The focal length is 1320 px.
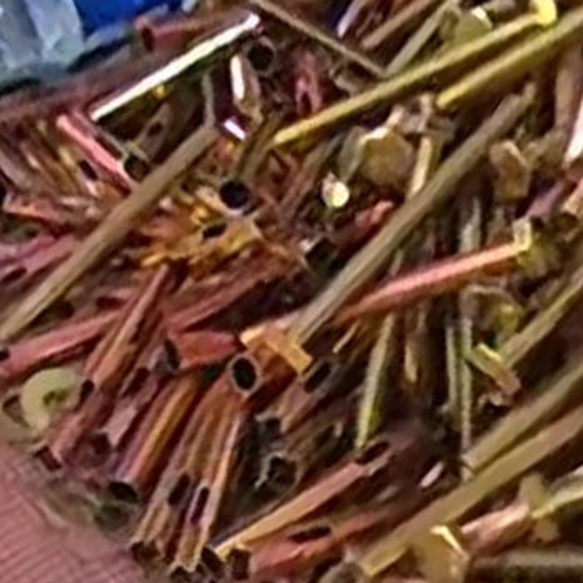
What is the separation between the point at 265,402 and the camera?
40.1 cm

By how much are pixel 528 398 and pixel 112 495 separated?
4.92 inches

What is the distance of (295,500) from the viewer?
372 millimetres

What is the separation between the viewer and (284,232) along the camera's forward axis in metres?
0.419

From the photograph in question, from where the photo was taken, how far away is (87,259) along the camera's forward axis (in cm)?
44.0

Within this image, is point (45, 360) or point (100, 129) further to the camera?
point (100, 129)

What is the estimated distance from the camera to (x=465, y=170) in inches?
15.62

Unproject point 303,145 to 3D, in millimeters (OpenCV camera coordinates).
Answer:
(4, -48, 439)

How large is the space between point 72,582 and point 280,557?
59 millimetres

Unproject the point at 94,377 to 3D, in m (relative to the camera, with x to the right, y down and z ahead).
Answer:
(-0.062, 0.027, 0.410)

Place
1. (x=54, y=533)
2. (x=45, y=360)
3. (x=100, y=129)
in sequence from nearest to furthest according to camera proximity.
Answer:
(x=54, y=533) → (x=45, y=360) → (x=100, y=129)

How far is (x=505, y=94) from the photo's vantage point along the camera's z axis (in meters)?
0.403

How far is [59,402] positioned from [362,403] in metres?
0.094

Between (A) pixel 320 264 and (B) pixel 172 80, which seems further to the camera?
(B) pixel 172 80

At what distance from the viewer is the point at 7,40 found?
20.44 inches

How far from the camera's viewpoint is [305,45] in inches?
18.66

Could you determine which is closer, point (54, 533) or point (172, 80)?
point (54, 533)

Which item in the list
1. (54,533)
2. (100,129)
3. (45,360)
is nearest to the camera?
(54,533)

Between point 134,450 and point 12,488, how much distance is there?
1.49 inches

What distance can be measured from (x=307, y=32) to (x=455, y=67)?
82mm

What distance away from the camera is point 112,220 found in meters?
0.437

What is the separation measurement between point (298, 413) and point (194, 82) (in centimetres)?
14.9

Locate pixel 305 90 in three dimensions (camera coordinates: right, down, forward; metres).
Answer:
(0.005, -0.070, 0.467)
